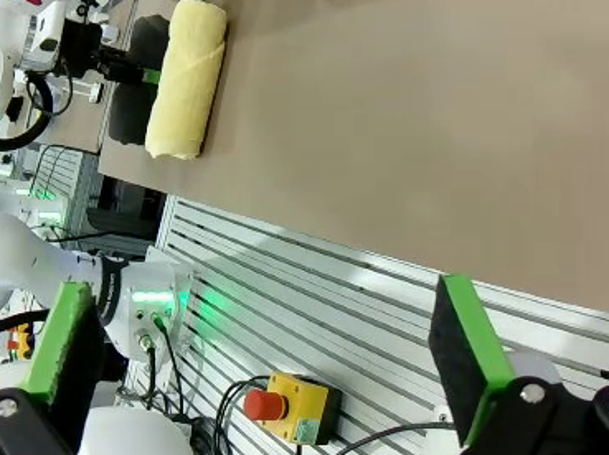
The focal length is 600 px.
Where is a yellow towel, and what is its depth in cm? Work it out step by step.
Pixel: (179, 119)
Opposite edges: (171, 156), (205, 1)
Span in the image = √((205 - 171)² + (156 - 1)²) = 159 px
True span ≈ 21.5 cm
Distance from the camera = focal length · true span / span in the image = 600 · 21.5 / 159 = 81.1 cm
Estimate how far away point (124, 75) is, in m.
0.913
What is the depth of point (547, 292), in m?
0.338
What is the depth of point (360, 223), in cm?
50.6
